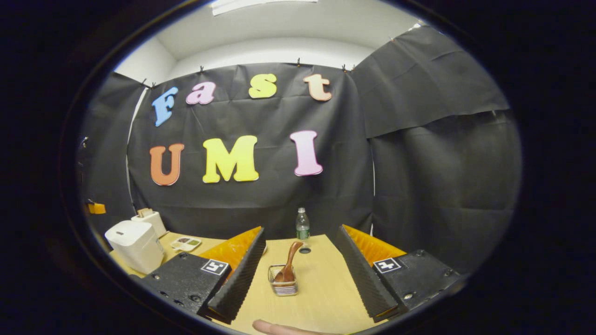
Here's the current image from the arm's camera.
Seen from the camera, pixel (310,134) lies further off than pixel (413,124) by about 33.8 centimetres.
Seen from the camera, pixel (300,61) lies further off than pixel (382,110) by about 22.0 centimetres.
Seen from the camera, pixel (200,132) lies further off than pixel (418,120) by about 26.7 centimetres.
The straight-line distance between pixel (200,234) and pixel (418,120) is 149.0 centimetres.
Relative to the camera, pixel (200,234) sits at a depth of 73.3 centimetres.
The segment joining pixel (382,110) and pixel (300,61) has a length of 87.2 centimetres.
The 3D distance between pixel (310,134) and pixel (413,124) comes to 62.5 centimetres.
